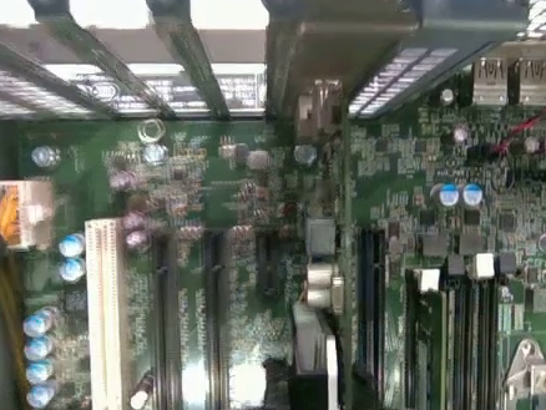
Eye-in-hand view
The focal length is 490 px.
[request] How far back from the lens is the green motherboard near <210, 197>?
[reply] 19.4 cm.
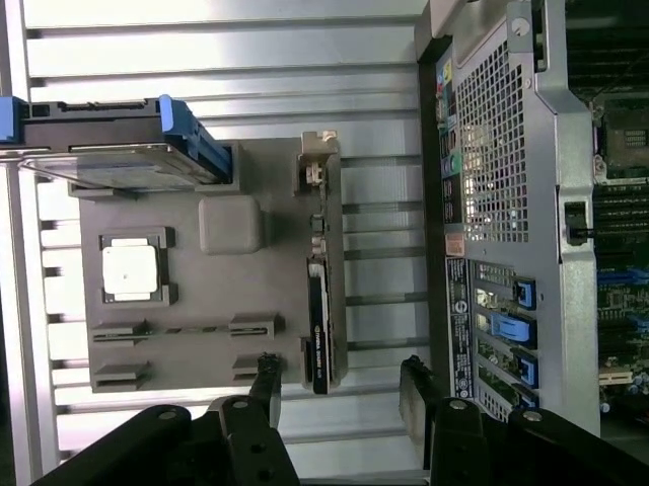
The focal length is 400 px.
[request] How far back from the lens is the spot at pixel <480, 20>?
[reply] 24.3 cm.
